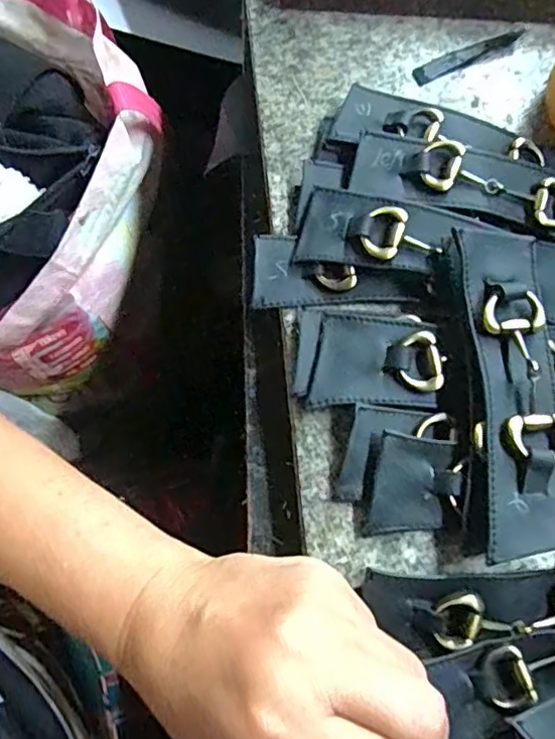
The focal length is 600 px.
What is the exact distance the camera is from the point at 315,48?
0.328 m

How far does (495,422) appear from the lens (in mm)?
244

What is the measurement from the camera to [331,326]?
0.895 ft

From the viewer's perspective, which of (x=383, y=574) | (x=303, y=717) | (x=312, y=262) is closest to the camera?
(x=303, y=717)

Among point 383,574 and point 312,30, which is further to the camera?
point 312,30

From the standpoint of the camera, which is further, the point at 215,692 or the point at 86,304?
the point at 86,304

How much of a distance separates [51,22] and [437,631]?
0.464m

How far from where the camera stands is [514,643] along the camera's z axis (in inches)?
9.97

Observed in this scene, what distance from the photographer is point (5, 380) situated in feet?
1.444

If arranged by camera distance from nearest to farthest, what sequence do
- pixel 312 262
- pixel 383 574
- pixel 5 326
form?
pixel 383 574 → pixel 312 262 → pixel 5 326

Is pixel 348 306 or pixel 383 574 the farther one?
pixel 348 306

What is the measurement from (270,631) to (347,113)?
0.241 meters

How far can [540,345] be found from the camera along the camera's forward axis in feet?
0.841

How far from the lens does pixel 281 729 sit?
0.619 ft

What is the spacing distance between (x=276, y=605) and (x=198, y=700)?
39 mm

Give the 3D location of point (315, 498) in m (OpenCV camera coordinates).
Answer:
(0.016, 0.054, 0.260)

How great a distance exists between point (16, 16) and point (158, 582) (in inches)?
16.33

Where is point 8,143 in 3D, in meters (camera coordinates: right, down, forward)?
(-0.171, -0.144, 0.367)

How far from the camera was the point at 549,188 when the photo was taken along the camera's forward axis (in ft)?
0.927

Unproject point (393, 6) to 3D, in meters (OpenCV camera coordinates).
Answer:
(0.067, -0.209, 0.332)

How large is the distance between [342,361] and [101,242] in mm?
216

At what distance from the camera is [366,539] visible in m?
0.255
